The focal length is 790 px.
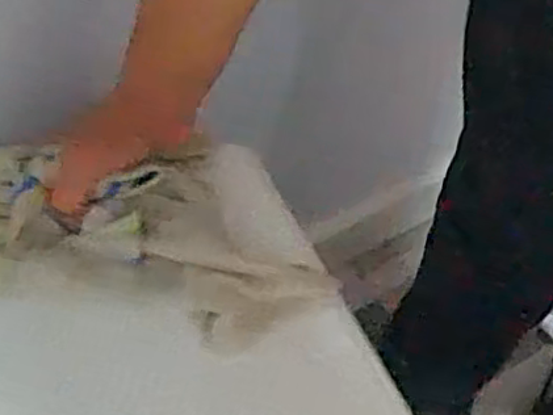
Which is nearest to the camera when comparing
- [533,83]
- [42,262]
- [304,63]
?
[42,262]

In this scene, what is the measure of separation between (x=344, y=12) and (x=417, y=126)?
0.140m

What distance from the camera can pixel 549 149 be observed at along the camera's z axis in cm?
59.8

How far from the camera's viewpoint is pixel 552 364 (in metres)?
0.963

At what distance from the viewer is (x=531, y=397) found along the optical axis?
966 mm

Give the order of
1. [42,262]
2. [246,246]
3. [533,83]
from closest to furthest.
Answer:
1. [42,262]
2. [246,246]
3. [533,83]

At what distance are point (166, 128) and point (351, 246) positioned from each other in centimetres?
34.3

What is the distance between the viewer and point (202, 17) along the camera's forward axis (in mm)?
509

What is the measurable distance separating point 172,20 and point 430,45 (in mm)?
388

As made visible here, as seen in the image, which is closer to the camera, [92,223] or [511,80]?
[92,223]

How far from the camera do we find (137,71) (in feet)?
1.633

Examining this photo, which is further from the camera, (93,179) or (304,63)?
(304,63)

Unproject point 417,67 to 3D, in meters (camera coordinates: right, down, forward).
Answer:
(0.144, -0.143, 0.816)

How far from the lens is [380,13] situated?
797 millimetres

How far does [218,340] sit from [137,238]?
8.1 cm

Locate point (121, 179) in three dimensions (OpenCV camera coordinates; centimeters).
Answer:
(-10.0, -1.8, 50.4)

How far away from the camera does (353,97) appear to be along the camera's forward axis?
81.0 cm

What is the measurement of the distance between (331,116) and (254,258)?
1.009 feet

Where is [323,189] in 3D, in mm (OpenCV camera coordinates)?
(48, -18, 809)

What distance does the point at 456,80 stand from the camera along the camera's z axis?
32.24 inches

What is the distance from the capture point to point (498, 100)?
1.948 feet

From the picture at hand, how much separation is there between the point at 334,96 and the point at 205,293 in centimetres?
37.6

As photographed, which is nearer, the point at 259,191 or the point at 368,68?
the point at 259,191
